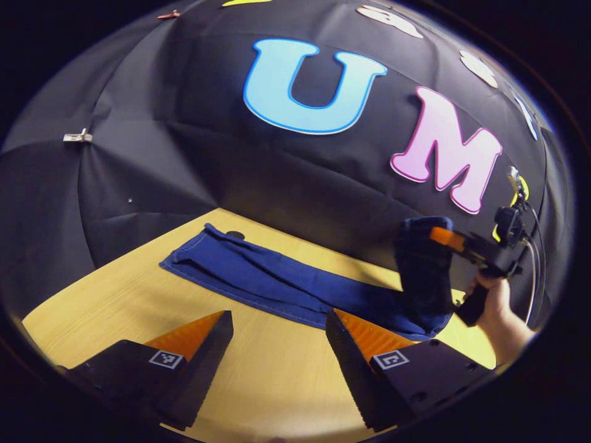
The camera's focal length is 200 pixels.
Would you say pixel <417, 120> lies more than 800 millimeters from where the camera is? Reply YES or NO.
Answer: NO
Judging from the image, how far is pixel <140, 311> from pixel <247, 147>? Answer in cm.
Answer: 47.0
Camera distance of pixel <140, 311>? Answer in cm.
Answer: 18.3
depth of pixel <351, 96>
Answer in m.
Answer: 0.353
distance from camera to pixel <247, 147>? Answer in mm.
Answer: 468
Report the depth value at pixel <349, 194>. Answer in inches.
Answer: 19.4
